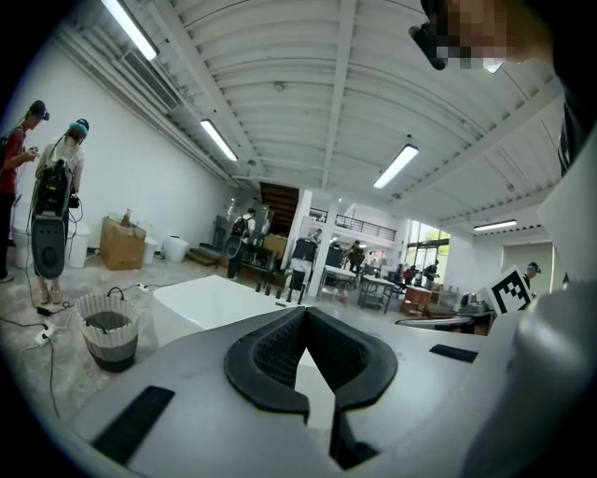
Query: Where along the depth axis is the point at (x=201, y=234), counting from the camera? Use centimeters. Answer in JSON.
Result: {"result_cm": 378.8}
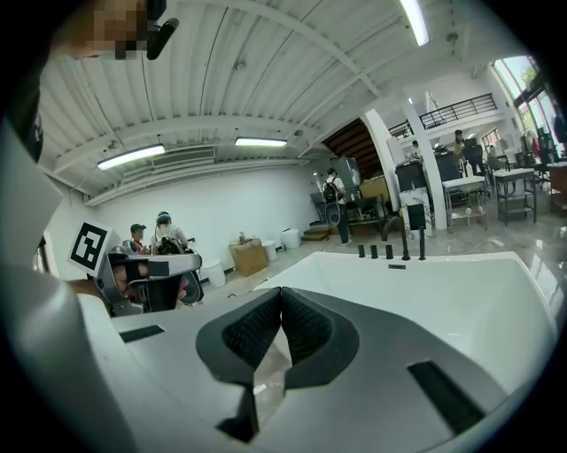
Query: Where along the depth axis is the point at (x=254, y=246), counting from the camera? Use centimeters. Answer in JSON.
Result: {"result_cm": 271.3}
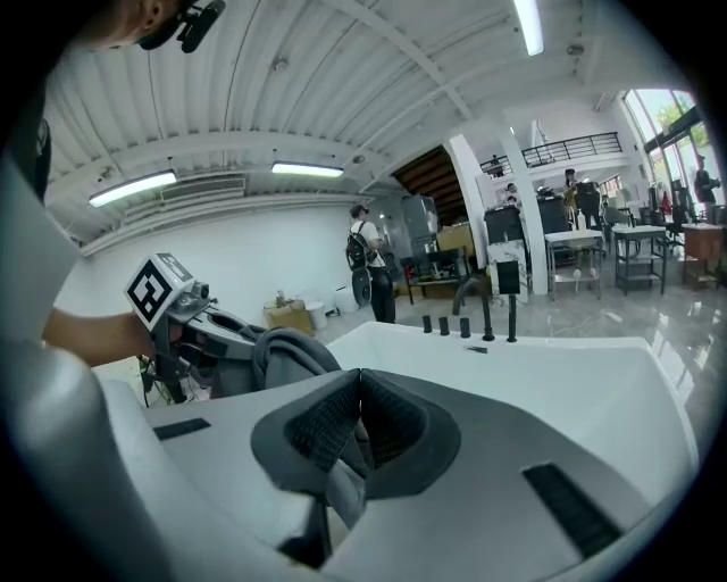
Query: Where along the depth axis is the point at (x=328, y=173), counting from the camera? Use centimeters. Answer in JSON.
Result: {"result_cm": 247.1}
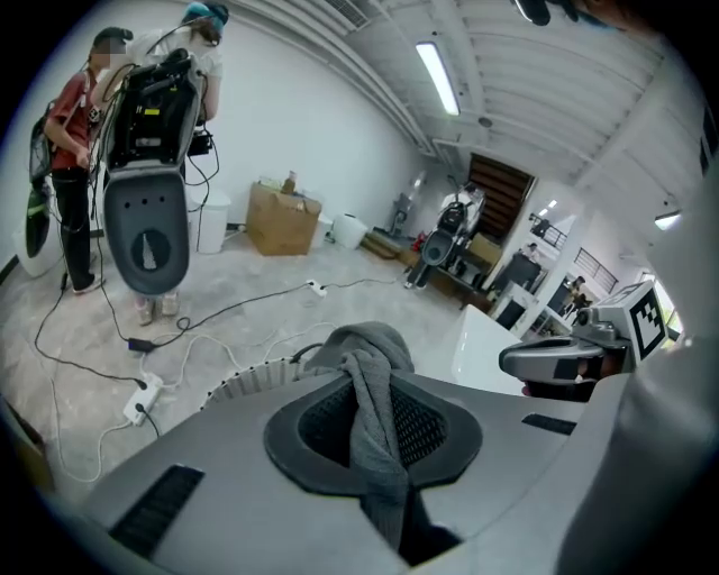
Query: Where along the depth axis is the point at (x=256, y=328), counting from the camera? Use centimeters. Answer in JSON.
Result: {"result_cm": 88.1}
